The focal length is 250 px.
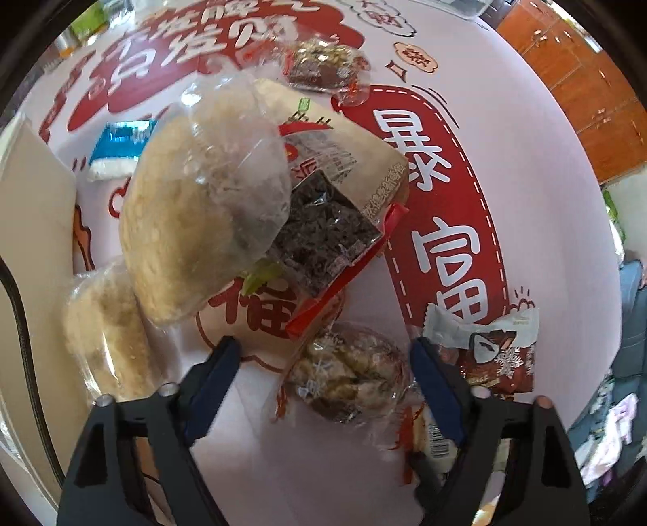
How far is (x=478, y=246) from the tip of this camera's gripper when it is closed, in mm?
112

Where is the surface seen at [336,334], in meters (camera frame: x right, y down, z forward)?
(0.006, 0.027, 0.110)

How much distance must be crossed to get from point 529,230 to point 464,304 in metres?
0.101

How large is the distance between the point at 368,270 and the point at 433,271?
39 millimetres

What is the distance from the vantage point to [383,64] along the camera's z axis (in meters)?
0.145

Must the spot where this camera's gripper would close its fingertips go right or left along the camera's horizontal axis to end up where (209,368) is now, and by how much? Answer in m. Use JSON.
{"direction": "left", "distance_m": 0.047}

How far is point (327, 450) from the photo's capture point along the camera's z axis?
108mm

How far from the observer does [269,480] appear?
0.101 m

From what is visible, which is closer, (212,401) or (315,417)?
(212,401)

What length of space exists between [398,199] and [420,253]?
0.032 metres

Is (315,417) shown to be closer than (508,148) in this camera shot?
Yes

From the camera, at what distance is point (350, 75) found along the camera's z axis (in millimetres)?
122

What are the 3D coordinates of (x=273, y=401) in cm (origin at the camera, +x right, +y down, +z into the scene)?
(-2.3, 6.2, 10.8)

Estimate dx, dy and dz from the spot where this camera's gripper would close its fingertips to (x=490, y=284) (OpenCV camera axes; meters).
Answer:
(0.108, -0.028, 0.003)

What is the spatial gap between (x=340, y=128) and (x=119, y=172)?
0.414 ft

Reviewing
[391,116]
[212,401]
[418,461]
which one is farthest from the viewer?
[391,116]

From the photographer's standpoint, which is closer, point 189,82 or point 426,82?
point 189,82

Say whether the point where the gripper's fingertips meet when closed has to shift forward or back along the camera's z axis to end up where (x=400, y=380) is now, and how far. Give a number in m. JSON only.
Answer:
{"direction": "back", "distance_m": 0.018}

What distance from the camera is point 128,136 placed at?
0.309 ft

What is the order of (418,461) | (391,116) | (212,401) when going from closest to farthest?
(212,401), (418,461), (391,116)

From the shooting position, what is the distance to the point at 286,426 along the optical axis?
10.7cm

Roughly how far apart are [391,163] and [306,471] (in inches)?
6.68

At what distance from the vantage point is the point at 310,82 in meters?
0.120

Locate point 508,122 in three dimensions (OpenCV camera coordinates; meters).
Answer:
(0.191, -0.155, 0.163)

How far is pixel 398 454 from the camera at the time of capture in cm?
11.3

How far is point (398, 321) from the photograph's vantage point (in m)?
0.121

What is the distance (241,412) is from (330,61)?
20.3 cm
